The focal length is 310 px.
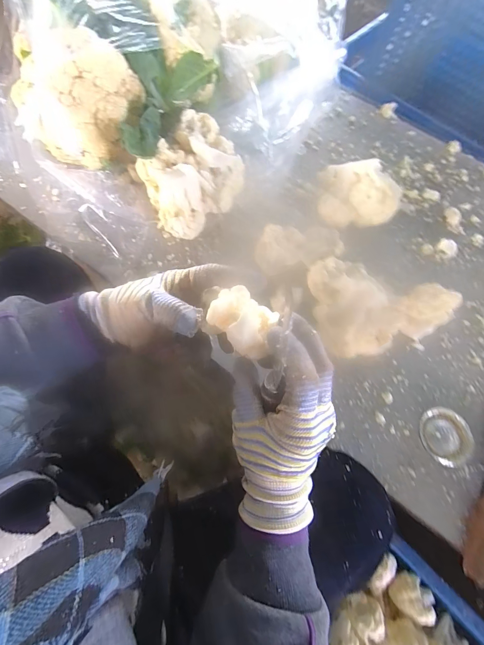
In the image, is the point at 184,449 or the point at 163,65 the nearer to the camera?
the point at 163,65

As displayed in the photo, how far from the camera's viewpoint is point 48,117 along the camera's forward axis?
39.3cm

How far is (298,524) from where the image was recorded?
0.22 meters

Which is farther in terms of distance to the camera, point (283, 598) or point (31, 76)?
point (31, 76)

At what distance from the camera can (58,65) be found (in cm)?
37.7

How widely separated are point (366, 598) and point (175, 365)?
467 mm

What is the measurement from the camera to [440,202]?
20.09 inches

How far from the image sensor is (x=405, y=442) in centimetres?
37.3

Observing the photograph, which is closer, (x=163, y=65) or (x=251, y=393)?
(x=251, y=393)

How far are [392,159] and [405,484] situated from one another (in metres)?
0.52

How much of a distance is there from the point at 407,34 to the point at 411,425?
0.86 metres

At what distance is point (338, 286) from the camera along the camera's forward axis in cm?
39.3

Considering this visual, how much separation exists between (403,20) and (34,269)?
0.84m

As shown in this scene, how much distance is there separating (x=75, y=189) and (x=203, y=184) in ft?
0.66

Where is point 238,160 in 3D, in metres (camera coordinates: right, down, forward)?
(-0.004, -0.228, 0.429)

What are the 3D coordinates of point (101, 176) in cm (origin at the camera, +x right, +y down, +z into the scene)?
(-20.5, -21.4, 44.7)

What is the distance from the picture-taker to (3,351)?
0.836 feet

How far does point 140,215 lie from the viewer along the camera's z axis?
0.45 meters

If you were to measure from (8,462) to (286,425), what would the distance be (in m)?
0.18

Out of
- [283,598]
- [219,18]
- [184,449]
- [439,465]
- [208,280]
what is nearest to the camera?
[283,598]

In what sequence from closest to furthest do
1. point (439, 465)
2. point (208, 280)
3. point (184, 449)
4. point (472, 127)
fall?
point (208, 280), point (439, 465), point (184, 449), point (472, 127)

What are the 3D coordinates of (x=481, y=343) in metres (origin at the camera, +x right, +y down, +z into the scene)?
(0.332, 0.030, 0.424)

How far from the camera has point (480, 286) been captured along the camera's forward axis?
1.510ft
